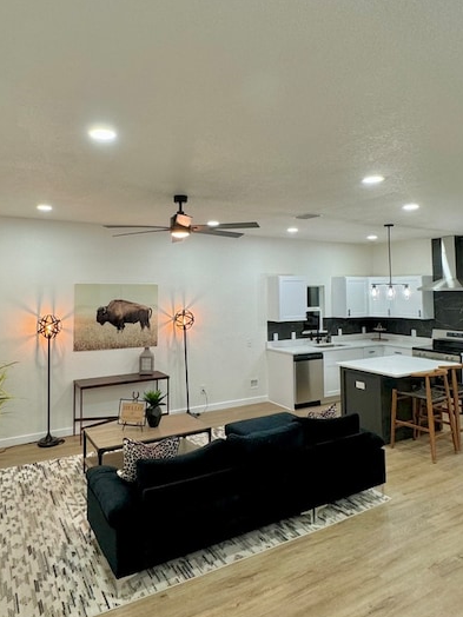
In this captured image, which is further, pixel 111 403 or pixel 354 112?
pixel 111 403

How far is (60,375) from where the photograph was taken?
5337mm

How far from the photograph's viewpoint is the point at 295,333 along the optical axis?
305 inches

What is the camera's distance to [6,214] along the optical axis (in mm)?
4757

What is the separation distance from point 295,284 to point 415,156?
440 centimetres

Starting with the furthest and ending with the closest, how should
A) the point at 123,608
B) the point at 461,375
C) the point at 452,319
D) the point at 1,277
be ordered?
the point at 452,319
the point at 461,375
the point at 1,277
the point at 123,608

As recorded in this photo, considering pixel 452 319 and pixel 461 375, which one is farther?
pixel 452 319

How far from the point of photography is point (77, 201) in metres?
4.06

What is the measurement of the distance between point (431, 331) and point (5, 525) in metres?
7.10

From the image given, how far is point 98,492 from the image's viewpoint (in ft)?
9.67

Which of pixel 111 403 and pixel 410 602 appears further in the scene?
pixel 111 403

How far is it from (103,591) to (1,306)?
348 cm

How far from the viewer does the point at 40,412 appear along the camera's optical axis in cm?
523

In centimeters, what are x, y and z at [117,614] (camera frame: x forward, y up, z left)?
(263, -183, 72)

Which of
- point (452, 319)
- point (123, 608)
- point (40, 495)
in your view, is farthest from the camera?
point (452, 319)

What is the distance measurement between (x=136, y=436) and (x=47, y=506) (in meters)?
0.97

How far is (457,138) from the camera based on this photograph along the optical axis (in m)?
2.66

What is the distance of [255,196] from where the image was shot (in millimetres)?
4137

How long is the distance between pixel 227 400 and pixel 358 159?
15.6 feet

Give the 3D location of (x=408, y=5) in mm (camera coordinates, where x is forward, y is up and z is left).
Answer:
(1367, 1031, -588)

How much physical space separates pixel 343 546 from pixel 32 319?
4143mm

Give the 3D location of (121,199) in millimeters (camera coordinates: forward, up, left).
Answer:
(4013, 1136, 1139)

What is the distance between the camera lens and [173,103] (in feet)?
6.52
